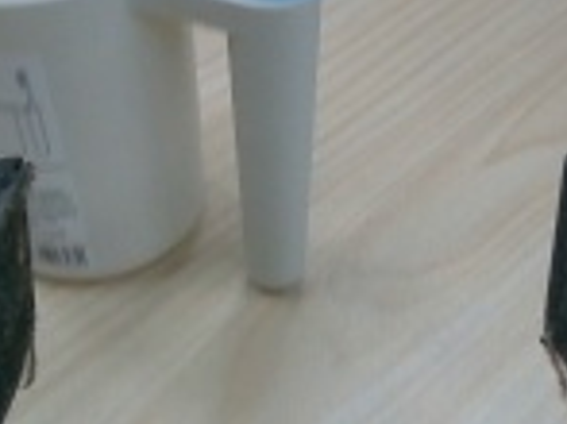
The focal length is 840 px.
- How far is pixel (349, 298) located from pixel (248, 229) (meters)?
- The distance is about 0.038 meters.
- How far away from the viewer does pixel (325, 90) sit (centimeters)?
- Looks like 32.7 centimeters.
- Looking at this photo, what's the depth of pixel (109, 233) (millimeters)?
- It's 236 millimeters away.
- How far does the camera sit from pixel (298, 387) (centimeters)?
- Around 22.4 centimeters.
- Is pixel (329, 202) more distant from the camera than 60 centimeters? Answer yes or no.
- No
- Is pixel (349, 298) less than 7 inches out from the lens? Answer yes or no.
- No
